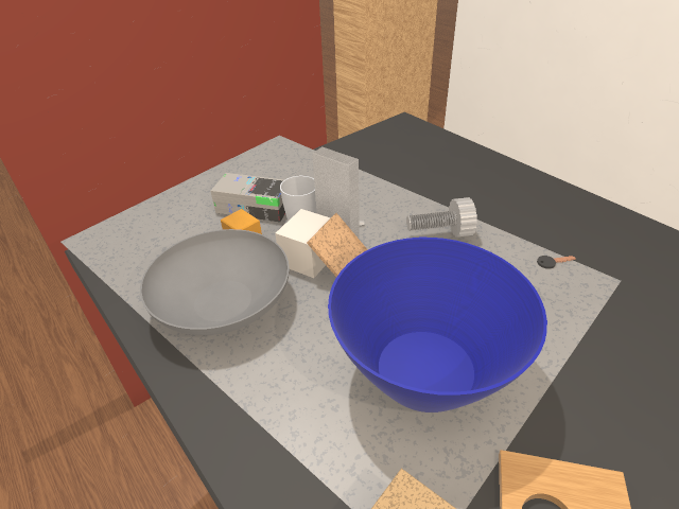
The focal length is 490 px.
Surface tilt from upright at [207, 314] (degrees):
88 deg
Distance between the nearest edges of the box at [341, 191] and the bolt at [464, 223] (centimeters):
6 centimeters
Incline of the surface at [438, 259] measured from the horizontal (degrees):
68 deg
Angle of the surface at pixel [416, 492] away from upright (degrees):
90 deg
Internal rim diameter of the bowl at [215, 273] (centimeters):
15 centimeters
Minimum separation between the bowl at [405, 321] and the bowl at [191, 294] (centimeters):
8 centimeters
